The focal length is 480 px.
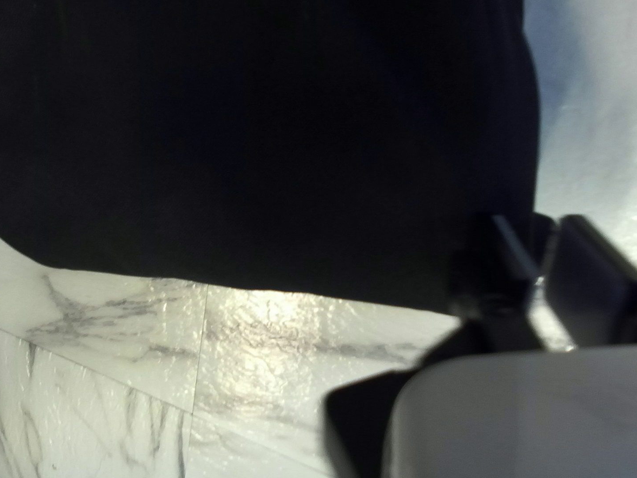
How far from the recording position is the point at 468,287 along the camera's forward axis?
12.6 centimetres

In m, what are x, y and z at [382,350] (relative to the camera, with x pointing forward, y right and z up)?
(0.235, 0.032, -0.055)

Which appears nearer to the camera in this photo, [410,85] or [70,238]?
[410,85]

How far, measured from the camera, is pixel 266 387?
26.6 cm

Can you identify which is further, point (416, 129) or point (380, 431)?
point (416, 129)

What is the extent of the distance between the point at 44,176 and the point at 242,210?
0.337 ft

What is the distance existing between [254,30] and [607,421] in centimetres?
15.9

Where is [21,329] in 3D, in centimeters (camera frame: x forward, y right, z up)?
(32.9, -20.2, -6.2)

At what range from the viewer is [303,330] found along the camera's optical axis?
0.249 m

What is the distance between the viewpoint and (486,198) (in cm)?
15.2

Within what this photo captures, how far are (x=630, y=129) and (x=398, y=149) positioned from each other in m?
0.093

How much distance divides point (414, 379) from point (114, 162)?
17.2cm

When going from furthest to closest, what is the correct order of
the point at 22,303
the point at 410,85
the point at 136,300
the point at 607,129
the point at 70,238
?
the point at 22,303, the point at 136,300, the point at 70,238, the point at 607,129, the point at 410,85

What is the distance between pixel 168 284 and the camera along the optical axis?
0.274 meters

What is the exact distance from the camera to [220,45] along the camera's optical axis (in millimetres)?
178

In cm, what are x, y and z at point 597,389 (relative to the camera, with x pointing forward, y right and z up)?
(6.9, 4.1, -2.2)

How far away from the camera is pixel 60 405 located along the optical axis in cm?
33.4

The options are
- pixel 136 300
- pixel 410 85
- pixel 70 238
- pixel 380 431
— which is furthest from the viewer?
pixel 136 300

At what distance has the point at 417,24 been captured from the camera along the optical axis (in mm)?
151

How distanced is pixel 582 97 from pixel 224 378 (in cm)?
22.6

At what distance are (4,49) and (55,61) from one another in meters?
0.033

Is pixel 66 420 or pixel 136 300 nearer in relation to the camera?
pixel 136 300

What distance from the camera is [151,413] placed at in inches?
11.95
